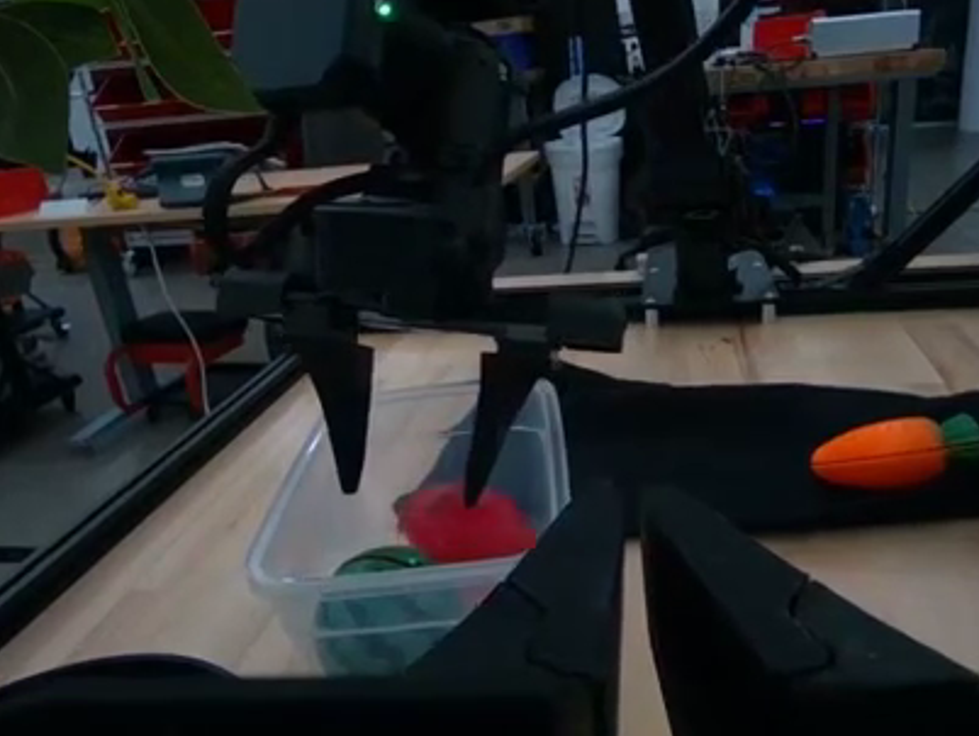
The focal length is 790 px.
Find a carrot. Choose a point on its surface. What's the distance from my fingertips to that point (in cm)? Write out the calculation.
Where the fingertips would meet: at (633, 528), depth ≈ 11.0 cm
Carrot: at (892, 454), depth ≈ 44.0 cm
Ahead = object depth − fingertip depth = 44.0 − 11.0 = 33.0 cm
Right of the fingertips ≈ 17.6 cm
Down from the fingertips ≈ 1.7 cm
Total distance = √(ahead² + right² + down²) = √(33.0² + 17.6² + 1.7²) = 37.4 cm
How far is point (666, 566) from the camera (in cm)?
8.8
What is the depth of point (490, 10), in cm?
34.7
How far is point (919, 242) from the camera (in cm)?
71.6
